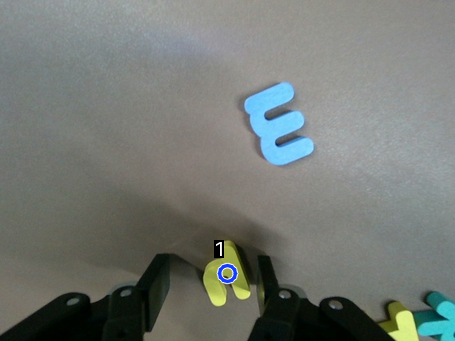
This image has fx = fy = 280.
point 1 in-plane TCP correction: right: 0.01 m, then up: 0.01 m
